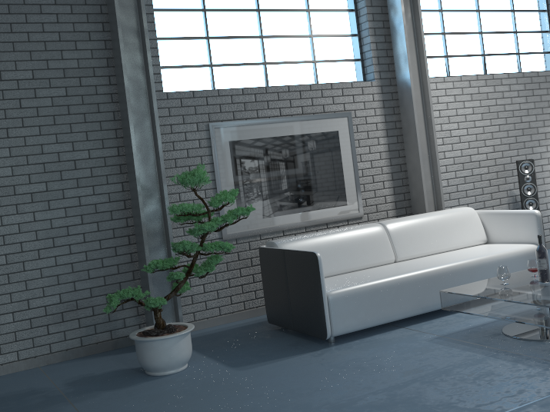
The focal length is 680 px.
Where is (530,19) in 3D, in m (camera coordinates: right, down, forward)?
(3.00, -2.19, 8.03)

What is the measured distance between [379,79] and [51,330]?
382 cm

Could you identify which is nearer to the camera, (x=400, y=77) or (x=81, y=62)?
(x=81, y=62)

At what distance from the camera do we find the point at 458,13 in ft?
24.5

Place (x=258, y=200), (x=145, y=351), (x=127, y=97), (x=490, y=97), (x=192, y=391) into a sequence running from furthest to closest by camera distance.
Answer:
(x=490, y=97)
(x=258, y=200)
(x=127, y=97)
(x=145, y=351)
(x=192, y=391)

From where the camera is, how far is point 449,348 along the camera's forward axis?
4.39 meters

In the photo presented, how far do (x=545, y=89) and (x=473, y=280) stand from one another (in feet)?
11.4

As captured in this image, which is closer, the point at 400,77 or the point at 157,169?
the point at 157,169

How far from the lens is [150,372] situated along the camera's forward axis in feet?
14.9

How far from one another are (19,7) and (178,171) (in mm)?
1780

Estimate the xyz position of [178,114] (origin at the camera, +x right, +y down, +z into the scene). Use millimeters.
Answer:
(-808, -766, 5681)

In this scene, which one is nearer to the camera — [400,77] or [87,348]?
[87,348]

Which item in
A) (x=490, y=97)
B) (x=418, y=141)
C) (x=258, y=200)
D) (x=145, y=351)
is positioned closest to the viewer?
(x=145, y=351)

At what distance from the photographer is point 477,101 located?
732cm

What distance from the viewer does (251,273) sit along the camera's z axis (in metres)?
5.99

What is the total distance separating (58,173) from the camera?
5197 mm

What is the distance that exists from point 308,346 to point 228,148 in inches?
75.6

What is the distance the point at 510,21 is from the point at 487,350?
489 cm

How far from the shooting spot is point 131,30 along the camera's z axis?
17.3 feet

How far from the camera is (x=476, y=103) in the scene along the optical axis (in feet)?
24.0

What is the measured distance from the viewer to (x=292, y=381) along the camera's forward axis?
13.4ft

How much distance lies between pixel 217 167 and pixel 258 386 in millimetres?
2271

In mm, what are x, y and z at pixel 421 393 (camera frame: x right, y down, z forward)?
(765, 979, 3638)
